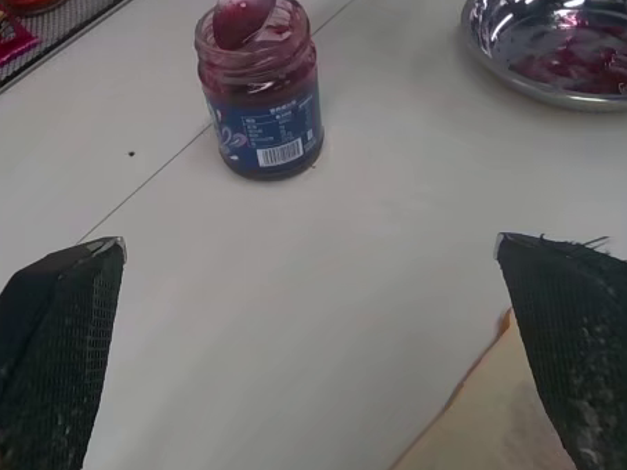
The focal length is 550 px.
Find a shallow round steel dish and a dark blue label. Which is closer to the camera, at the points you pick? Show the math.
Shallow round steel dish: pixel (589, 36), depth ≈ 32.4 cm
Dark blue label: pixel (275, 137), depth ≈ 26.5 cm
Compare the depths: 26.5 < 32.4
Closer: dark blue label
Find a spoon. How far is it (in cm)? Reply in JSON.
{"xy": [247, 2], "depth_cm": 23.6}
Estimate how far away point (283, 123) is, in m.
0.26
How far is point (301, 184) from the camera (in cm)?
28.9
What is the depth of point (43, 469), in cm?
6.6
